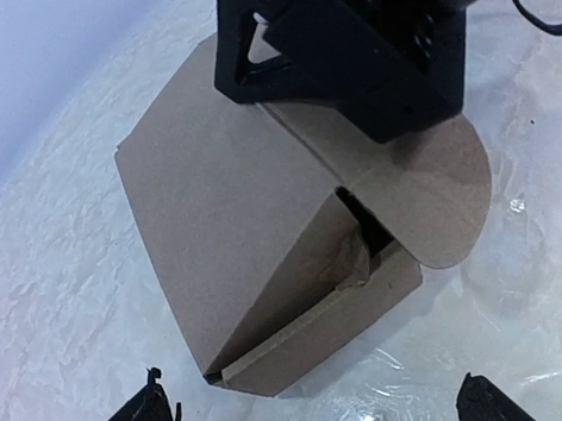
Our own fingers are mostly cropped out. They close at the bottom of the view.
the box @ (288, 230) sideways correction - 0.8cm to the left
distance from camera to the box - 14.2cm
